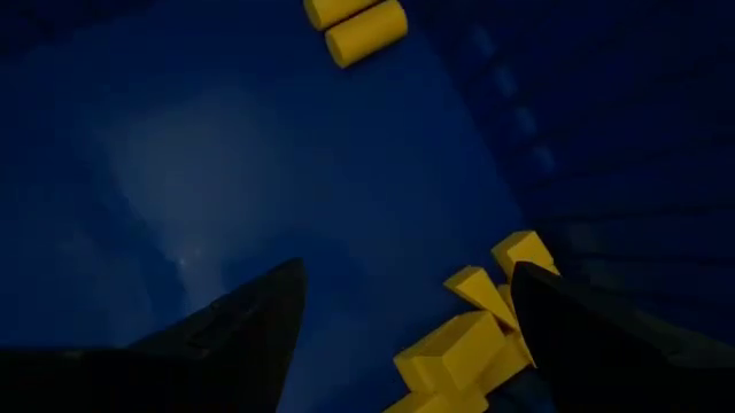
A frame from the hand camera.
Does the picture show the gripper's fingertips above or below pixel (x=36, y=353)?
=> above
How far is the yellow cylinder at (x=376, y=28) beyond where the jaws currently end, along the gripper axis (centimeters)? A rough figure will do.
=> 21 cm
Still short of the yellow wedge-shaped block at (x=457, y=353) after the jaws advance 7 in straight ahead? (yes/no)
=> no
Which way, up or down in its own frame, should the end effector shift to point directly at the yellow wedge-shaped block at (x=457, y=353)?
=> down
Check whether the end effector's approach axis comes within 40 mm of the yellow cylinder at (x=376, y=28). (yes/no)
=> no
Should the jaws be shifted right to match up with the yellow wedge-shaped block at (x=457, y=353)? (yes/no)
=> yes
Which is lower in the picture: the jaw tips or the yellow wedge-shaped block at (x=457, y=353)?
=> the yellow wedge-shaped block at (x=457, y=353)
